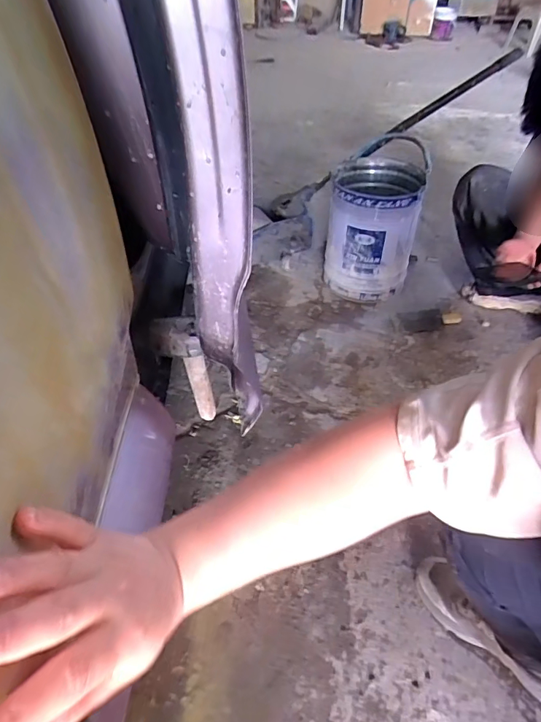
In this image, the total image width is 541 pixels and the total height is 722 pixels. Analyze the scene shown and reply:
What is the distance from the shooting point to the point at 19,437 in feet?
0.719

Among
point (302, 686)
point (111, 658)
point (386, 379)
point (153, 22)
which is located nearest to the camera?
point (111, 658)

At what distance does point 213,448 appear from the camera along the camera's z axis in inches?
41.06

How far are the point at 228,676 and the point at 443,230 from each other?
1.635 m

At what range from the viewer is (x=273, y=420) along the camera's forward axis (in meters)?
1.093

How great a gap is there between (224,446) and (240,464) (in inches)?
2.60

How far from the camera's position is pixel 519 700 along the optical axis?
70.3 centimetres

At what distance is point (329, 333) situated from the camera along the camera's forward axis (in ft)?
4.326

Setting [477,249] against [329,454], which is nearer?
[329,454]

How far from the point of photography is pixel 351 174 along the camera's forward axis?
1.377m

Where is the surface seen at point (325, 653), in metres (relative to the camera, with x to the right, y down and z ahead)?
(0.093, 0.492, 0.748)

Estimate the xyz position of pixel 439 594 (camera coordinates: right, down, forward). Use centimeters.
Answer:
(29.2, 40.5, 77.0)

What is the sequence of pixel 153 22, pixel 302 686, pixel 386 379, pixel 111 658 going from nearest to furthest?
pixel 111 658 → pixel 153 22 → pixel 302 686 → pixel 386 379

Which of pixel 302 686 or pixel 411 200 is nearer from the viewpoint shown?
pixel 302 686

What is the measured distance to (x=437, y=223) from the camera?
5.829ft

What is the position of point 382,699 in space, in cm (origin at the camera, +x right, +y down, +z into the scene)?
(17.7, 53.6, 70.4)

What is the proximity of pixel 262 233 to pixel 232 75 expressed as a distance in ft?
3.875

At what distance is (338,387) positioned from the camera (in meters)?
1.163

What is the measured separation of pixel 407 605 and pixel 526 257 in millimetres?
797

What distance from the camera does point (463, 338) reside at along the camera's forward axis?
129.5 cm

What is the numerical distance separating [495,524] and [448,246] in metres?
1.506

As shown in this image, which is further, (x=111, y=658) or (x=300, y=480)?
(x=300, y=480)

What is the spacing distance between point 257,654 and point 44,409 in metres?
0.699
